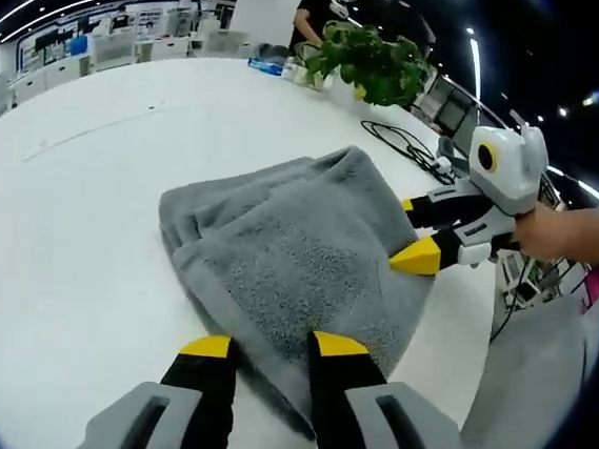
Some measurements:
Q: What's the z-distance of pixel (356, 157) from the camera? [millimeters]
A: 198 mm
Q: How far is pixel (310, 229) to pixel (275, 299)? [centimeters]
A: 5.6 cm
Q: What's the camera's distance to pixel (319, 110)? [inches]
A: 18.9 in
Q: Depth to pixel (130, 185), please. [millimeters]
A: 164 mm
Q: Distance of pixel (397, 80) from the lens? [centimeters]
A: 45.1 cm
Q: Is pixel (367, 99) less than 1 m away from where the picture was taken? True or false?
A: True
